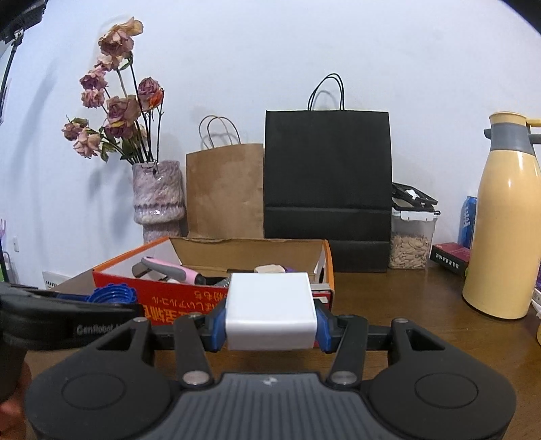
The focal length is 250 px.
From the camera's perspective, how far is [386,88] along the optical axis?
478 mm

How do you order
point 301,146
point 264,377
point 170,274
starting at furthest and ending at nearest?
1. point 301,146
2. point 170,274
3. point 264,377

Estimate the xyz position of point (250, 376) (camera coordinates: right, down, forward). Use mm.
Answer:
(-5, 33, 57)

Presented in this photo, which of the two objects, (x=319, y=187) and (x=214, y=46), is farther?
(x=214, y=46)

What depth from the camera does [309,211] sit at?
0.479m

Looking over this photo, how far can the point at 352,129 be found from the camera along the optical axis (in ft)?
1.409

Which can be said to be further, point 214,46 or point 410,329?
point 214,46

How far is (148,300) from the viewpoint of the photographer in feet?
0.916

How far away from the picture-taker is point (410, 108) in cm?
48.0

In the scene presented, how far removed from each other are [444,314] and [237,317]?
12.90 inches

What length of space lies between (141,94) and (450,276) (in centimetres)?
73.3

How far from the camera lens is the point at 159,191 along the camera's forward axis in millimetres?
525

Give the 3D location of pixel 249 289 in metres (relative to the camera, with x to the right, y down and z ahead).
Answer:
(-0.012, 0.024, 0.135)

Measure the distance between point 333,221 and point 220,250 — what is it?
0.751 feet

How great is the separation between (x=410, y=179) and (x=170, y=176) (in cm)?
57.0

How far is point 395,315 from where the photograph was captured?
312mm

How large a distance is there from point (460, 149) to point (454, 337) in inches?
19.76

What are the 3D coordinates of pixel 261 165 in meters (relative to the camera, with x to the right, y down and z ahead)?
(-0.022, -0.172, 0.529)

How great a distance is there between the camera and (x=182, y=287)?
263 mm

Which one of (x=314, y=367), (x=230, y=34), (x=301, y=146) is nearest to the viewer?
(x=314, y=367)

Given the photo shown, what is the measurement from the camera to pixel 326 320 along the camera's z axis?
0.107 meters

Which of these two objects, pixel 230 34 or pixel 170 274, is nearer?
pixel 170 274

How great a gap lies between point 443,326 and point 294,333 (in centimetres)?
27.3
